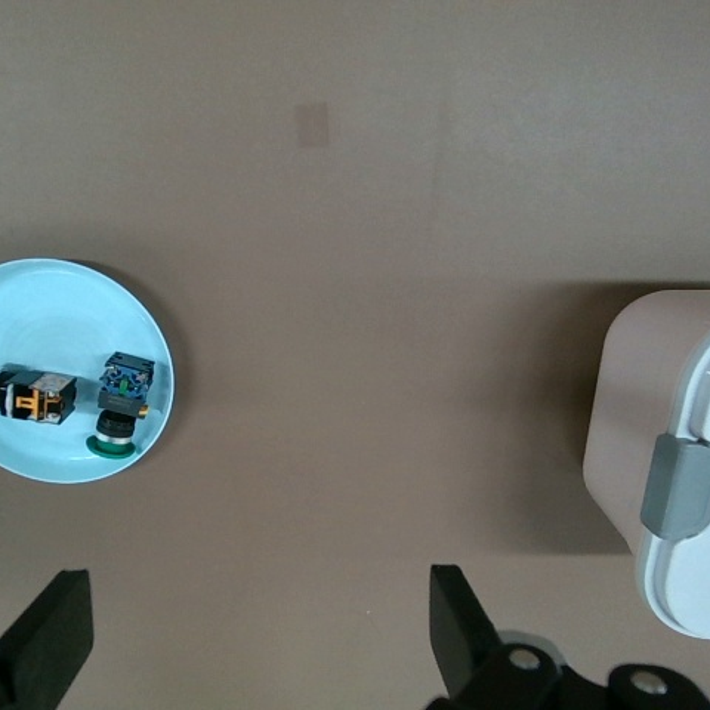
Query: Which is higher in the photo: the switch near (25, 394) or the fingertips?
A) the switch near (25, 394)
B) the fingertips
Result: A
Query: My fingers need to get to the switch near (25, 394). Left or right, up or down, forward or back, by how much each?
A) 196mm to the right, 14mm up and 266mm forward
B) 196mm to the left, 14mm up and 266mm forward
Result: B
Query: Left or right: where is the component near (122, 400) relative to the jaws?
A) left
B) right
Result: A
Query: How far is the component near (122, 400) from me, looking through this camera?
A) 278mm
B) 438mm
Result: B
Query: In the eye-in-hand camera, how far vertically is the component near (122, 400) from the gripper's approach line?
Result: 9mm up
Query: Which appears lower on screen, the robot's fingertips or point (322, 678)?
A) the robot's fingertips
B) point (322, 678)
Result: B
